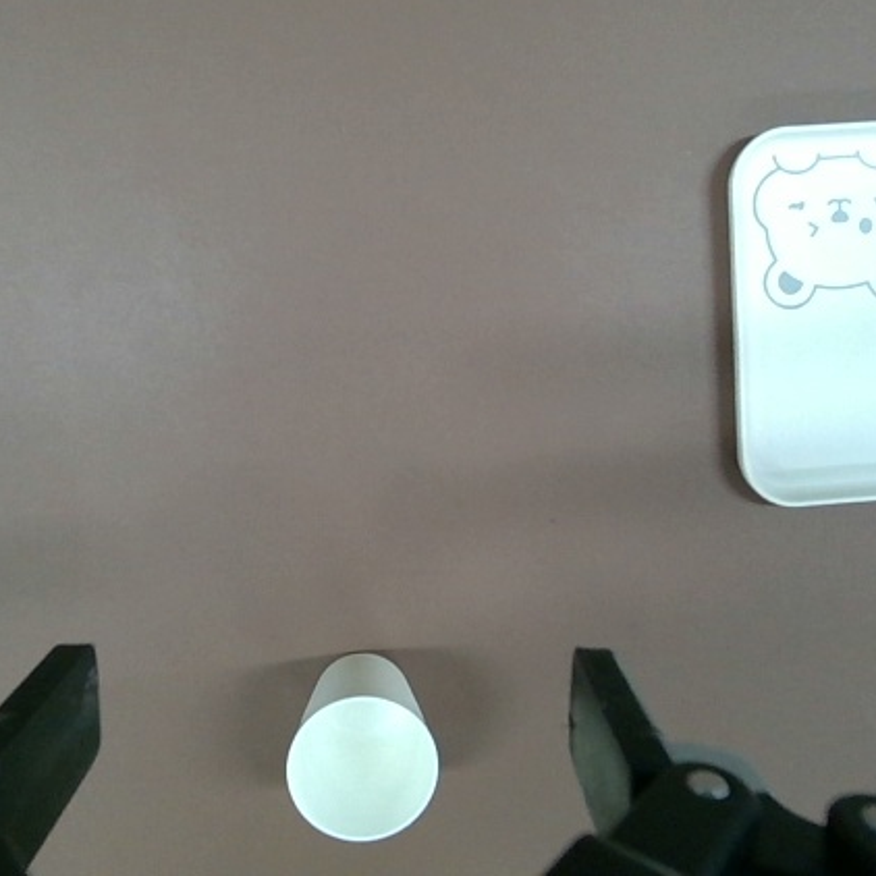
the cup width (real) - 7.4 centimetres
